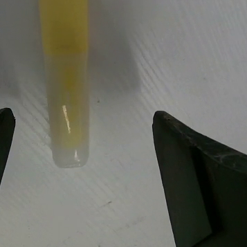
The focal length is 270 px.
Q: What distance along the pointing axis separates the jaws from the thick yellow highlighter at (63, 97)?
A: I'd say 0.014 m.
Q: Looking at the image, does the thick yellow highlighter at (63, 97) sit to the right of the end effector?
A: No
